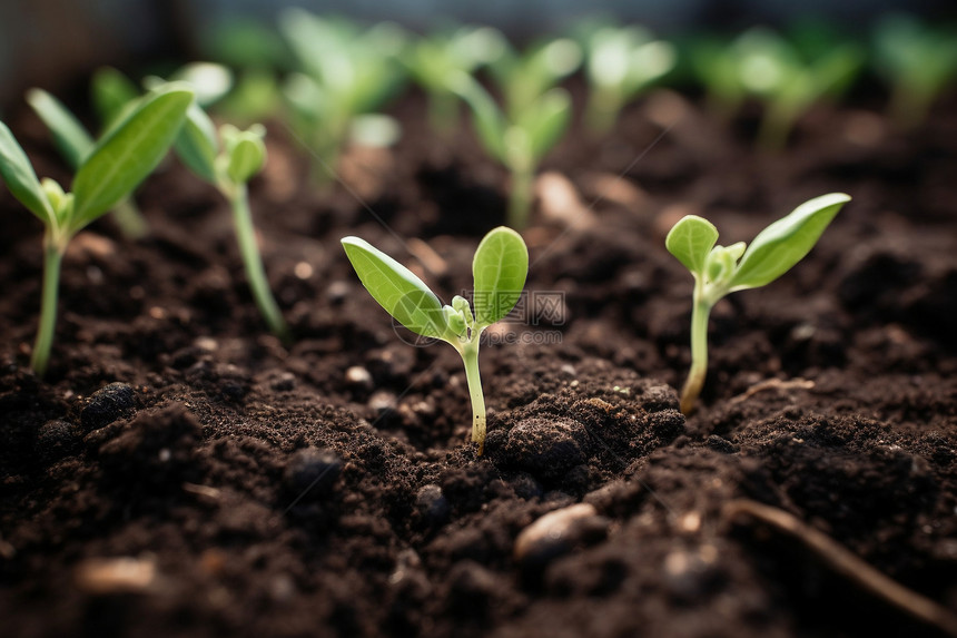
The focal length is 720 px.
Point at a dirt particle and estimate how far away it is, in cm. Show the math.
Location: (546, 447)
Opposite edges: (504, 449), (588, 442)
Size in the image = sqrt((588 - 504)^2 + (449 - 442)^2) = 84 px
Actual size: about 1.4 cm
Distance = focal length * actual size / size in the image = 720 * 1.4 / 84 = 12.0 cm
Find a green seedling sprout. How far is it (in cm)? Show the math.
Location: (235, 189)
Opposite edges: (197, 105), (282, 339)
Size in the image = sqrt((282 - 197)^2 + (339 - 105)^2) = 249 px
Actual size: about 4.9 cm
Distance = focal length * actual size / size in the image = 720 * 4.9 / 249 = 14.2 cm
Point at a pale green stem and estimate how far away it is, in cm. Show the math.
Location: (255, 263)
Opposite edges: (235, 187), (284, 341)
Size in the image = sqrt((284 - 235)^2 + (341 - 187)^2) = 162 px
Actual size: about 3.3 cm
Distance = focal length * actual size / size in the image = 720 * 3.3 / 162 = 14.7 cm
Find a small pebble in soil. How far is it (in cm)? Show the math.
Location: (559, 535)
Opposite edges: (514, 555), (603, 517)
Size in the image = sqrt((603 - 514)^2 + (555 - 517)^2) = 97 px
Actual size: about 1.4 cm
Distance = focal length * actual size / size in the image = 720 * 1.4 / 97 = 10.4 cm
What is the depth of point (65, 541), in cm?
10.5
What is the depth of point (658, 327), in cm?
15.6
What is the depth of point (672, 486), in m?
0.109
